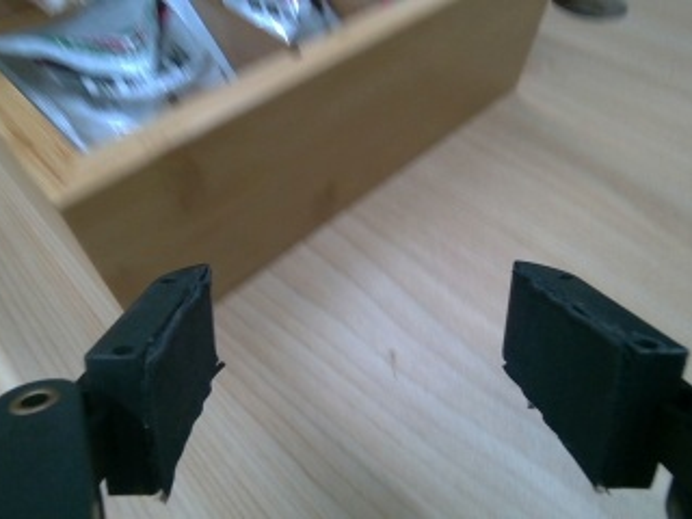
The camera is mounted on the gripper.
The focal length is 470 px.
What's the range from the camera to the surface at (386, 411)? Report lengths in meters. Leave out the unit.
0.151
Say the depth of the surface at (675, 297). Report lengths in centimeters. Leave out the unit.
18.3
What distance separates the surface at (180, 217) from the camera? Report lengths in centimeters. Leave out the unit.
13.1
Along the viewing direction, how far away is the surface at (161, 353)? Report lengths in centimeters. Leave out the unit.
6.7
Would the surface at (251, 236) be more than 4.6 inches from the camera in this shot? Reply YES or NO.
YES
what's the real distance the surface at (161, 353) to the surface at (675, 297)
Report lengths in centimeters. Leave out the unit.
19.1
